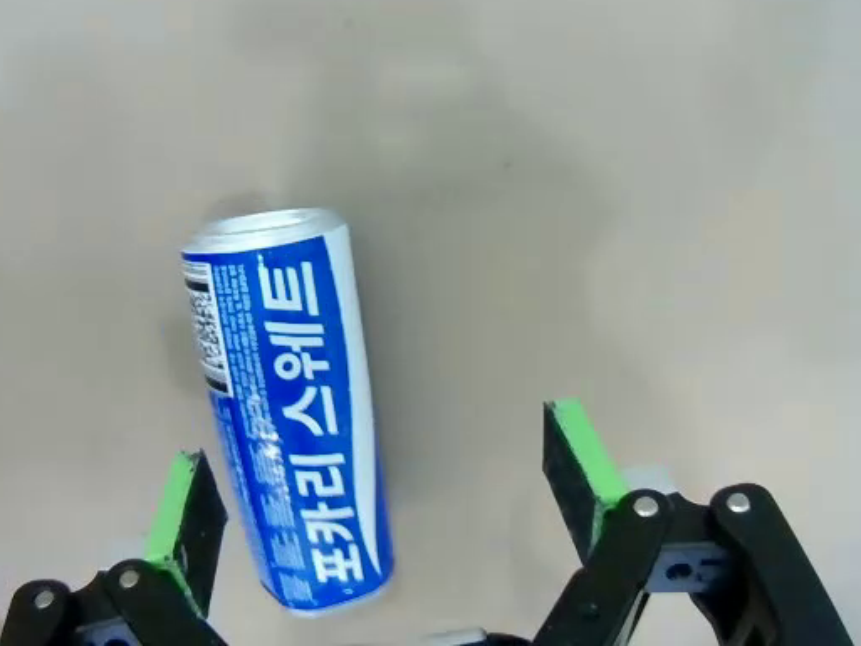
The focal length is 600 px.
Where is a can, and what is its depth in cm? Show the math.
Pixel: (284, 403)
Endpoints: (218, 424), (371, 399)
Apparent size = √((371 - 218)² + (424 - 399)²) = 155 px
Physical size ≈ 4.8 cm
Distance = focal length × physical size / apparent size = 600 × 4.8 / 155 = 18.6 cm
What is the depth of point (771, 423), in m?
0.22
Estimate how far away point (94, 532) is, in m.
0.25
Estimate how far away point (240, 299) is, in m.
0.17
